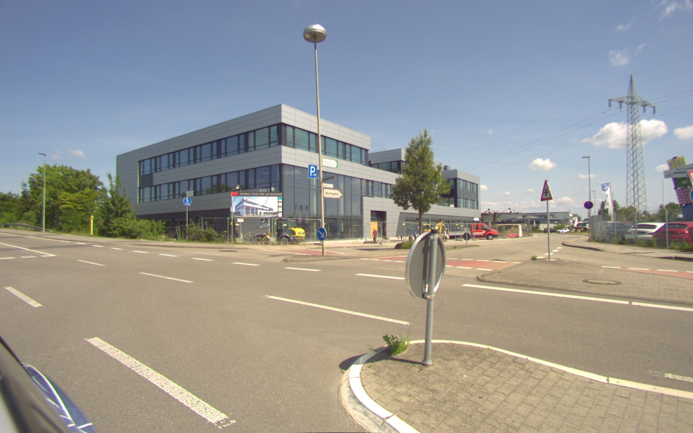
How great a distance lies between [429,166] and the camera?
21496 mm

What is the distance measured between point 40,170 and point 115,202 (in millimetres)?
24640

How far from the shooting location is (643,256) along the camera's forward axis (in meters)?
15.6

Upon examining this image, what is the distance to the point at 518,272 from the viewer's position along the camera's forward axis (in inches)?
383

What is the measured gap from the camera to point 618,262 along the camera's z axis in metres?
12.6

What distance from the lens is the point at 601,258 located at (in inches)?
555

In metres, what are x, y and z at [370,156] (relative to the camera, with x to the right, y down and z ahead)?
(5.22, -10.25, 64.11)

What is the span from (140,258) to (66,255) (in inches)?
187

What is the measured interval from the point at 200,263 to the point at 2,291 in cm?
624

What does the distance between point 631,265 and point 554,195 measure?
3.15 meters

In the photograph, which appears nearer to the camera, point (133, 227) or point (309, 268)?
point (309, 268)

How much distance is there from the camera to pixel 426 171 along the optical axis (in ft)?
69.5

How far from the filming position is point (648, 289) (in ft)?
24.1

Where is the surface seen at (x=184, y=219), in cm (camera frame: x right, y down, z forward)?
(-2170, 52, 5007)

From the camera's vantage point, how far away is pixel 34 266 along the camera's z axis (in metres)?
13.1

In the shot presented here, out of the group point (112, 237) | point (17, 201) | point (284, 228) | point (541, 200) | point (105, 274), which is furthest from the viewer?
point (17, 201)

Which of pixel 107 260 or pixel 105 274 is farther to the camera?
pixel 107 260

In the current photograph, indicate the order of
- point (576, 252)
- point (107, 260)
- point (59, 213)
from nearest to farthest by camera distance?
point (107, 260) < point (576, 252) < point (59, 213)

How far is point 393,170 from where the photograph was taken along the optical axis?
240 ft

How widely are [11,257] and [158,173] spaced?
40697mm

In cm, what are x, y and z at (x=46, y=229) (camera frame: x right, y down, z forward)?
(-3332, 152, 4064)

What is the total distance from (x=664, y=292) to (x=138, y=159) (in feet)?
217
